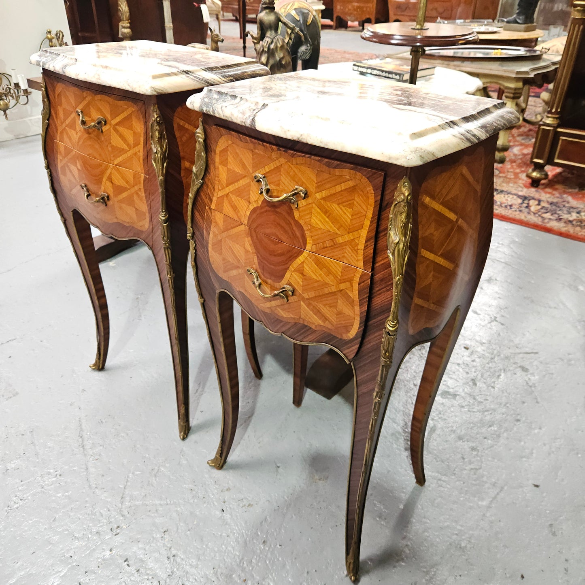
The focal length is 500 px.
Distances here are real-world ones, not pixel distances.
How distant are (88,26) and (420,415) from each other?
3917mm

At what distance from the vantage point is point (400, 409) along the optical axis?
149 cm

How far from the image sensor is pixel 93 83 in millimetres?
1070

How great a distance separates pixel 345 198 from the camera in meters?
0.76

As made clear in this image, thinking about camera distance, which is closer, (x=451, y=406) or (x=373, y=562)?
(x=373, y=562)

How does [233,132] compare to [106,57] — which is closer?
[233,132]

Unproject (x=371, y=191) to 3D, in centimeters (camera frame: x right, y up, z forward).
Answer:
(11, 15, 73)

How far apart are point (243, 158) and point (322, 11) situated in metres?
9.00

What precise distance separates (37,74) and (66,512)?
136 inches

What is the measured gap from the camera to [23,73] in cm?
335

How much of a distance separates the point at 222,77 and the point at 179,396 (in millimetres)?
786

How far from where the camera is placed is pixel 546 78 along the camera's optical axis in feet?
11.7

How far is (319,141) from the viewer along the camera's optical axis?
28.3 inches

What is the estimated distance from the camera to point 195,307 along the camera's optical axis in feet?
6.29

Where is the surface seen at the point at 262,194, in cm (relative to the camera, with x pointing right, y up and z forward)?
(-5, 17, 85)

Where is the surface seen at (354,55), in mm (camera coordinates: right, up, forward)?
(712, 2745, 5840)

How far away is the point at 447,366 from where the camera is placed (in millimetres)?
1654

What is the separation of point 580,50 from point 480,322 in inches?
73.1

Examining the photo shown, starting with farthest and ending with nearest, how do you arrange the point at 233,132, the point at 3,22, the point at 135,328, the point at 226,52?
the point at 226,52 > the point at 3,22 > the point at 135,328 > the point at 233,132

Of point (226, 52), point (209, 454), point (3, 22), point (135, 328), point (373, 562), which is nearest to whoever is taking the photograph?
point (373, 562)

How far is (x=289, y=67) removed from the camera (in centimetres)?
140

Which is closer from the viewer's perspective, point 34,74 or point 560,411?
point 560,411

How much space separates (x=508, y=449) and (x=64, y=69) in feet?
4.67
